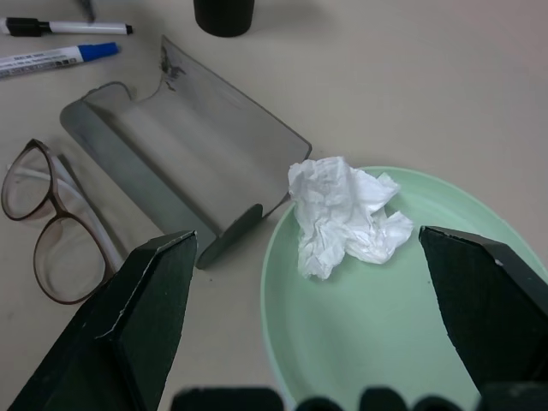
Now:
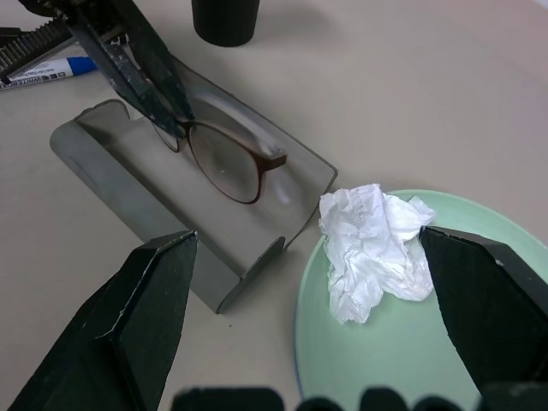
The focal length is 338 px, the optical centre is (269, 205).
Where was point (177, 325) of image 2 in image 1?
on the gripper
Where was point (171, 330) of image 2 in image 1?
on the gripper
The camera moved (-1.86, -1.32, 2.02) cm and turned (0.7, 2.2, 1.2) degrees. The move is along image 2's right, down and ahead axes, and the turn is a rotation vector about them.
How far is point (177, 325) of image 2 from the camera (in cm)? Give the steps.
Same point in image 1: it moves with the camera, so can't triangulate
Estimated depth ~ 8.0 cm
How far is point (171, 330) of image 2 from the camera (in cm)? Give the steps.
Same point in image 1: it moves with the camera, so can't triangulate
Estimated depth ~ 7.6 cm
